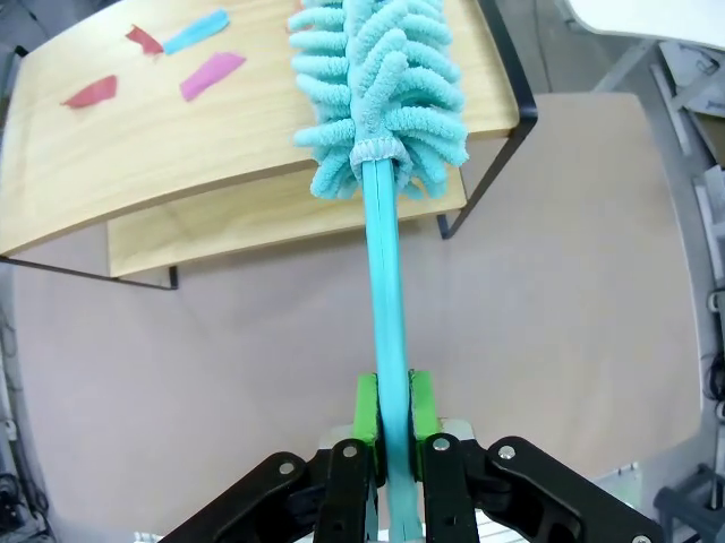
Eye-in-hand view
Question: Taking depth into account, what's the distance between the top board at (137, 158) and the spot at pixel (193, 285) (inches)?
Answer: 14.4 inches

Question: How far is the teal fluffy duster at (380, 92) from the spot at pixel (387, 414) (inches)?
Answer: 3.8 inches

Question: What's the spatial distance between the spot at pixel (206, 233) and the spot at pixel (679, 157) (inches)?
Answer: 78.5 inches

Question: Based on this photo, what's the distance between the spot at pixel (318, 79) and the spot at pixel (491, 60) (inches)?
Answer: 5.7 inches

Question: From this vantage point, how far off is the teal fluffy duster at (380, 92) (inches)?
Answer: 4.4 inches

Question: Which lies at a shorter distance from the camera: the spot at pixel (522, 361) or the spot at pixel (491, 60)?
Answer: the spot at pixel (491, 60)

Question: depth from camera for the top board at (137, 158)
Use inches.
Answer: 8.9 inches

